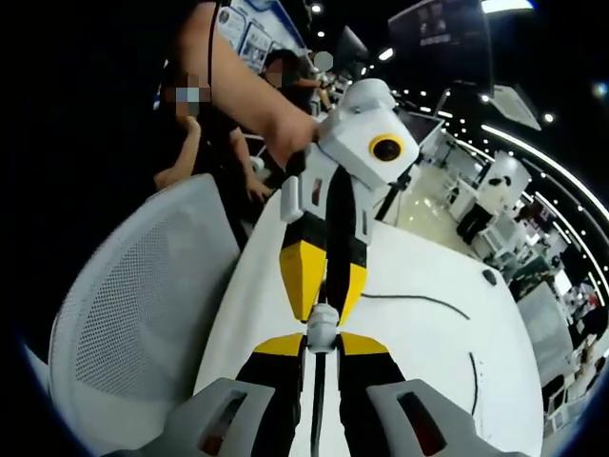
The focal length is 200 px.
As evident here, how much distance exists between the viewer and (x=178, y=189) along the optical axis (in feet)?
0.733

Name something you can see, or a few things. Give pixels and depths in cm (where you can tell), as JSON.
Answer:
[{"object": "cable", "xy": [319, 401]}, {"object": "gland", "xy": [324, 327], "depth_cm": 11.1}]

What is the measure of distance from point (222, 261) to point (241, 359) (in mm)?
170

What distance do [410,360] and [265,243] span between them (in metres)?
0.375

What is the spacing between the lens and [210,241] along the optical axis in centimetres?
29.7

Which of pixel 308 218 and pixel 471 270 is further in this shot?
pixel 471 270

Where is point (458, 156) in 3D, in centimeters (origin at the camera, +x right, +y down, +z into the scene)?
(409.0, -227.8, 429.4)

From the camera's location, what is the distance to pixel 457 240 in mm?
2827

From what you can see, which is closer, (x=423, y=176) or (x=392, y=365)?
(x=392, y=365)

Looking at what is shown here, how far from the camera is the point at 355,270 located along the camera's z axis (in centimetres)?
14.4

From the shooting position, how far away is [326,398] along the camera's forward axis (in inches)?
8.59

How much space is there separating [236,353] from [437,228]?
3417 millimetres

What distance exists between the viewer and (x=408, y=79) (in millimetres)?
3496

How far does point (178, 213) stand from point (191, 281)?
0.102 m

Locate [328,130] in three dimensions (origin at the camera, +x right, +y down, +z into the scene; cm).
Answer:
(1.1, -7.6, 13.0)

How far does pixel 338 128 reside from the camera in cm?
11.9

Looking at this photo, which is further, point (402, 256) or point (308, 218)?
point (402, 256)

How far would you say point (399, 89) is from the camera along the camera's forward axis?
12.907 feet
